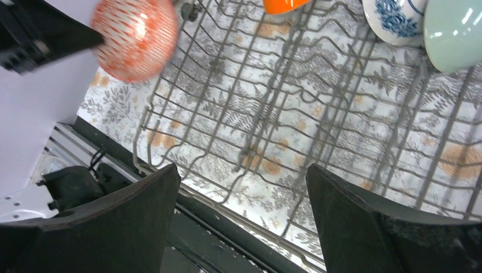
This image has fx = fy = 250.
### For someone facing the lens head-on, which arm, right or left, could reach the blue-and-white bowl seen at [394, 16] without crossing their body?
left

### If the gripper is at the image centre, which way, left or right, must it move in the image to reach the orange bowl seen at [134, 23]?
left

